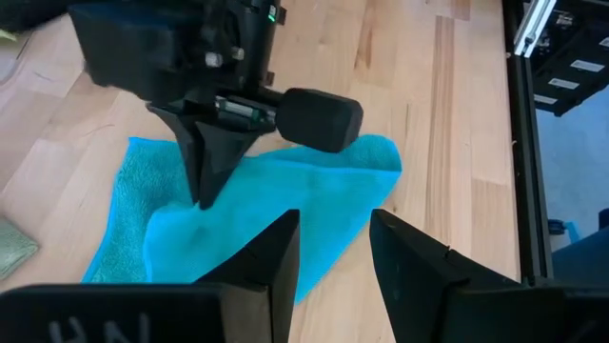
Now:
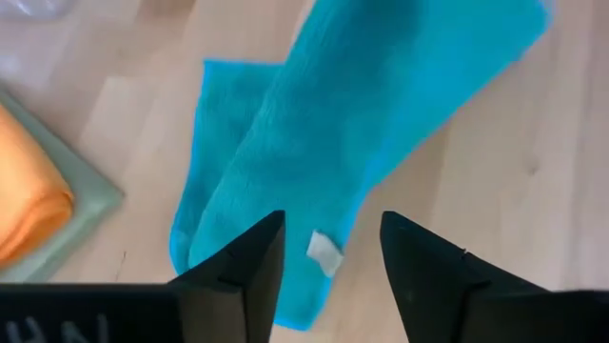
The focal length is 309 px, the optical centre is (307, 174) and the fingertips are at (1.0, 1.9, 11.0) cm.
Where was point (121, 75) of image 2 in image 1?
[49, 139]
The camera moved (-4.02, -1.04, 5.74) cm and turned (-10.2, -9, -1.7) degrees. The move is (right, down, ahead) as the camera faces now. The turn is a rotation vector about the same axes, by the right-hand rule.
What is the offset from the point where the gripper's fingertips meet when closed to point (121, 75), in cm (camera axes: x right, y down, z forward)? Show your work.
Same point in image 1: (49, 139)
Lens distortion: small
Corrected for the turn = (49, 139) rotated by (10.2, 9, 1.7) degrees = (117, 82)
Parallax in y = 82 − 75 = 7 px, too small to triangulate
Depth by eye ≈ 26.3 cm
Right of the camera ≈ -16.0 cm
Down from the camera ≈ -8.5 cm
Offset = (right, down, depth) − fingertips = (-16.0, -8.5, 26.3) − (1.0, 1.9, 11.0) = (-17.0, -10.4, 15.3) cm
Between the fingers? no
